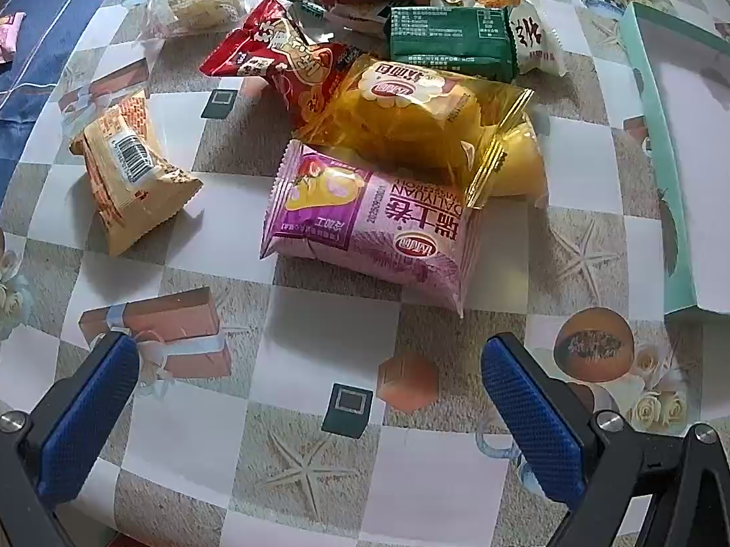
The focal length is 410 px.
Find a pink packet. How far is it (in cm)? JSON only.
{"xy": [381, 225], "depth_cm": 17.1}
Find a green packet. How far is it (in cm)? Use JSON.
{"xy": [468, 41], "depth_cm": 19.6}
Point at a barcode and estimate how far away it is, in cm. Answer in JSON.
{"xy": [131, 157], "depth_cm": 21.3}
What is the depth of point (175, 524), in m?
0.163
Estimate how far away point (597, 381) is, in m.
0.156
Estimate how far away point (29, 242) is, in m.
0.249
